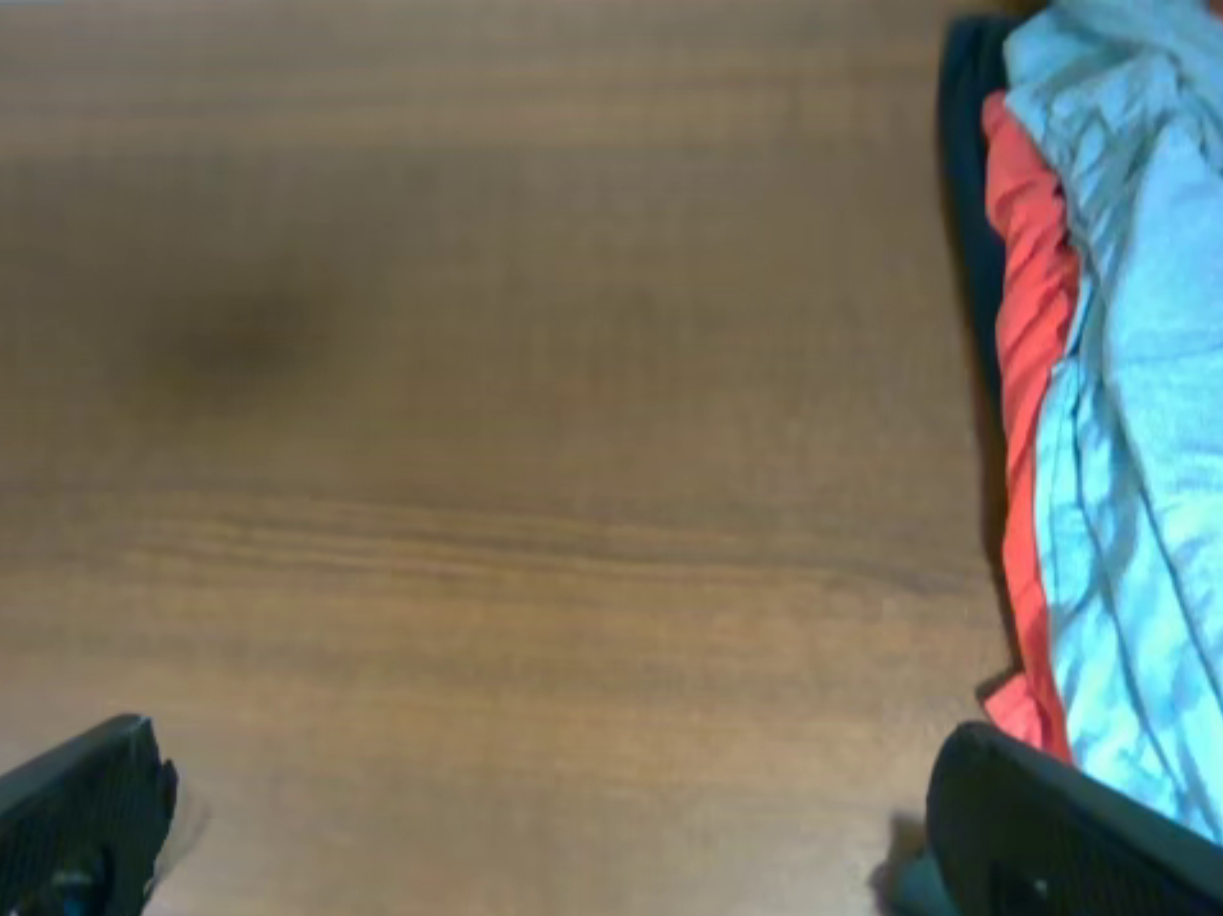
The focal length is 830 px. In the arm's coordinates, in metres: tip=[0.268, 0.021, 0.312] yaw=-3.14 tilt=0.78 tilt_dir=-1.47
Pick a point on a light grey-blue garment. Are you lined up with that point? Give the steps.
Light grey-blue garment: at (1206, 423)
Spot straight below the gripper: (617, 759)
Gap right in the picture ≈ 0.267 m
Gap up in the picture ≈ 0.144 m
Picture right, in the arm's axes = (cos(yaw), sin(yaw)) = (cos(-3.14), sin(-3.14)) = (-1.000, -0.002)
Picture up, in the arm's axes = (-sin(yaw), cos(yaw)) = (0.002, -1.000)
Move = gap right × picture right + gap up × picture up = 0.267 × (-1.000, -0.002) + 0.144 × (0.002, -1.000) = (-0.267, -0.145) m
Goal = tip + move = (0.268, 0.021) + (-0.267, -0.145) = (0.001, -0.124) m
Distance to move = √((-0.267)² + (-0.145)²) = 0.304 m
Lined up (within 0.02 m)? 0.304 ≥ 0.02, so no
